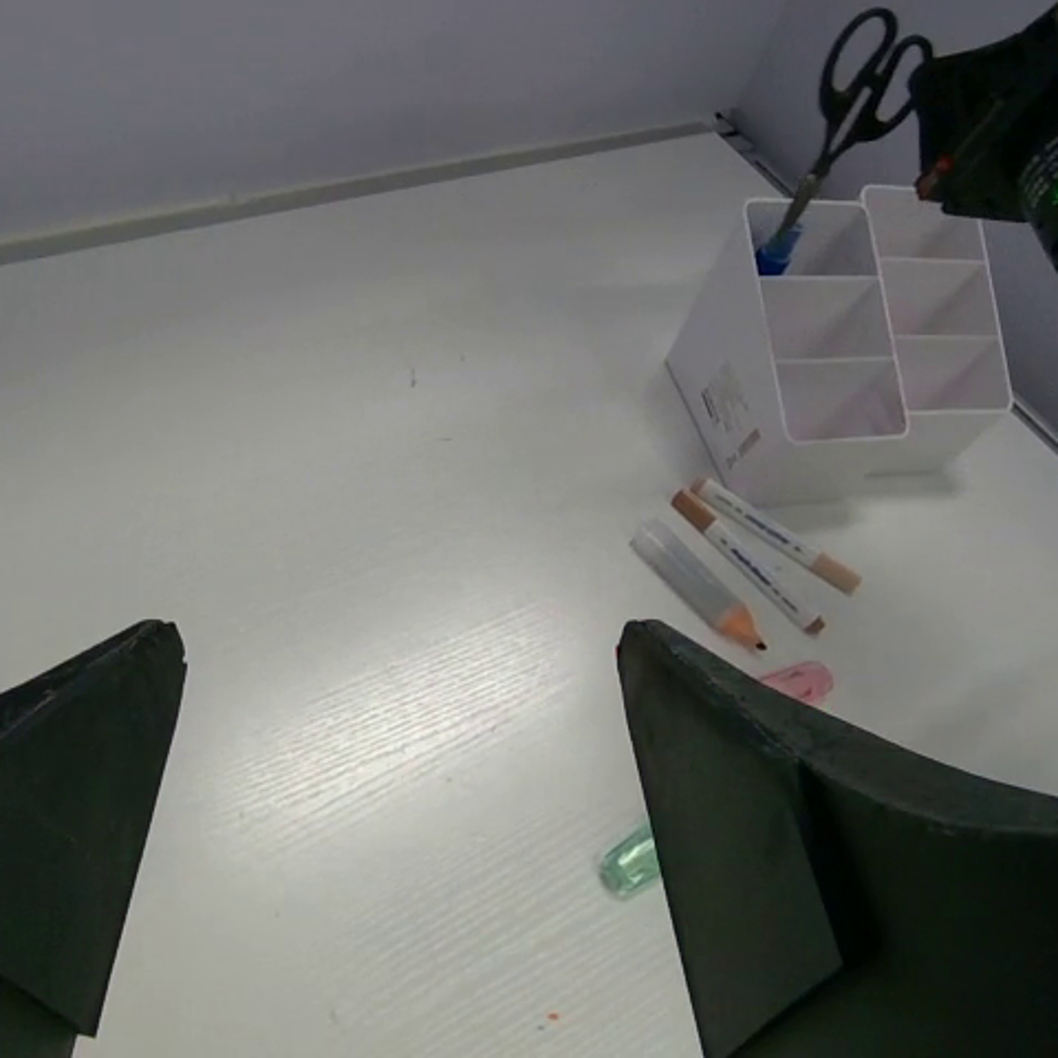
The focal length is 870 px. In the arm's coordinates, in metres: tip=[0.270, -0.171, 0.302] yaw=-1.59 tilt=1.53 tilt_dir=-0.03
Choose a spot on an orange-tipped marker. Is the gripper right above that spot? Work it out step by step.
Orange-tipped marker: at (657, 545)
Spot straight below the gripper: (305, 962)
Offset right in the picture ≈ 0.198 m
Offset up in the picture ≈ 0.241 m
Picture right, in the arm's axes = (cos(yaw), sin(yaw)) = (cos(-1.59), sin(-1.59)) = (-0.019, -1.000)
Picture up, in the arm's axes = (-sin(yaw), cos(yaw)) = (1.000, -0.019)
Move = offset right × picture right + offset up × picture up = 0.198 × (-0.019, -1.000) + 0.241 × (1.000, -0.019) = (0.237, -0.203) m
Goal = tip + move = (0.270, -0.171) + (0.237, -0.203) = (0.507, -0.374) m
Length of the move = √(0.237² + (-0.203)²) = 0.312 m
Lined up (within 0.02 m)? 0.312 ≥ 0.02, so no
